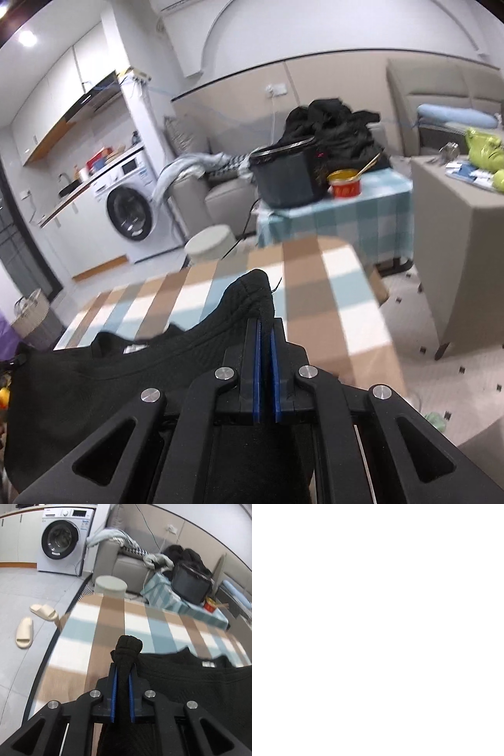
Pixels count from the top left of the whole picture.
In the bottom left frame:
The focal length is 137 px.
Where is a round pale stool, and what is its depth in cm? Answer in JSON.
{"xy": [110, 585], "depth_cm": 103.4}
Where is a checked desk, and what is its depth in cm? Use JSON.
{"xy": [91, 625], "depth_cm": 26.8}
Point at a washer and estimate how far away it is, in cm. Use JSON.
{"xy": [64, 539], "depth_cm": 114.6}
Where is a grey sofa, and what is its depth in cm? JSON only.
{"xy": [126, 565], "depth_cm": 117.6}
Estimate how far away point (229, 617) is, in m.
1.55
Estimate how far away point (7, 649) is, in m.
0.58
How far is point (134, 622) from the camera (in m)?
0.31
